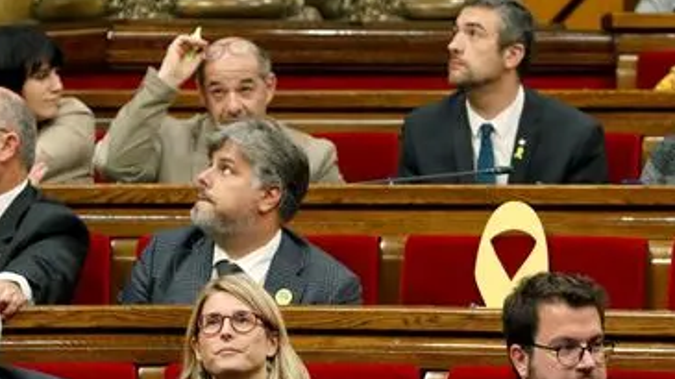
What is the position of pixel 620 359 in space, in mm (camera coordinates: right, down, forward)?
(441, 265, 9213)

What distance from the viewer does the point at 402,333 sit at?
9.55m

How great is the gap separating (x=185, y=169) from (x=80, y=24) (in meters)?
3.98

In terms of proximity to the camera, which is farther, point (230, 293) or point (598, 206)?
point (598, 206)

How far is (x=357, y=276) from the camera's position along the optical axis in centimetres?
1126

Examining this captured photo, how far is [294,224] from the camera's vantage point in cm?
1177

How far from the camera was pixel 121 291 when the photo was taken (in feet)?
38.1

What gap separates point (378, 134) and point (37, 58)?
1540 millimetres

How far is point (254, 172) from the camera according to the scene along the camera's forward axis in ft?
35.0

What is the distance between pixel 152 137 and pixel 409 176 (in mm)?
579

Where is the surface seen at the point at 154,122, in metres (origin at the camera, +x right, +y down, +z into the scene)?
(-0.40, -0.15, 13.05)

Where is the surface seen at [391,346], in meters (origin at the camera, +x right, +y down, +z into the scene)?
(0.09, 0.25, 9.52)

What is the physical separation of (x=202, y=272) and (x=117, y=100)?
4393 mm

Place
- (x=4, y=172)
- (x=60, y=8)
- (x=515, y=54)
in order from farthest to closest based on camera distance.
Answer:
(x=60, y=8) → (x=515, y=54) → (x=4, y=172)

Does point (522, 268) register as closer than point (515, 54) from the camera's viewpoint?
Yes

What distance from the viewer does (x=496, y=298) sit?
34.1ft

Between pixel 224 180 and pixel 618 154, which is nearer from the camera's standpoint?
pixel 224 180

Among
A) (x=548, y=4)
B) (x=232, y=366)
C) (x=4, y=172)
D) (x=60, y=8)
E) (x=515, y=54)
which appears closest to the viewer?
(x=232, y=366)

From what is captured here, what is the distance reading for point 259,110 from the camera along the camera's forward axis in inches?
497

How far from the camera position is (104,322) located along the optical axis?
976 centimetres

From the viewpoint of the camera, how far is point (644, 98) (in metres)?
14.3

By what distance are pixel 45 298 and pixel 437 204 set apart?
44.0 inches

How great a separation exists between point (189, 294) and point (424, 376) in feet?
4.34
